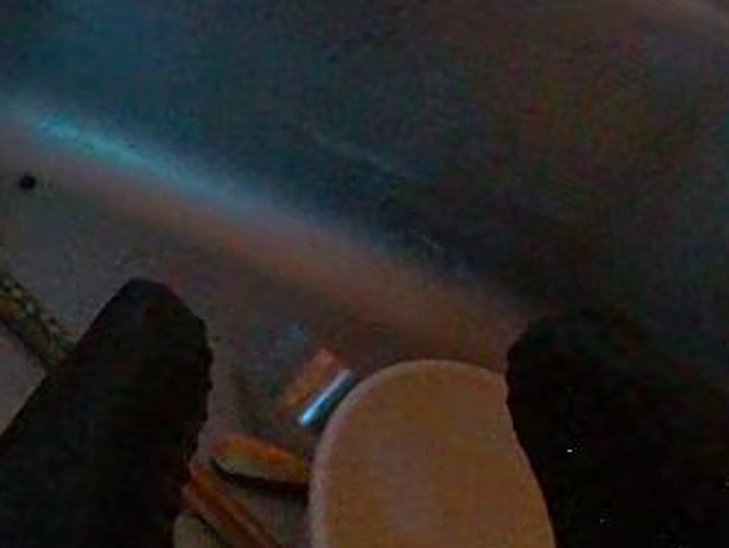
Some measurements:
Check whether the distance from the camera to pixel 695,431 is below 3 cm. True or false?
false
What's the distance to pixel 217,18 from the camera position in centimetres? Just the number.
32.4
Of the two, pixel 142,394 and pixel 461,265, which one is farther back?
pixel 461,265
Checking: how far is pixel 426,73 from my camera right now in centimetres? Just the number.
32.3
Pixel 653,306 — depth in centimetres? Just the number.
35.1
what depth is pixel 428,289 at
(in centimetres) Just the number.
36.8
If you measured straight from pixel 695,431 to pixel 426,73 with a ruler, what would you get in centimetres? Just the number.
26.4
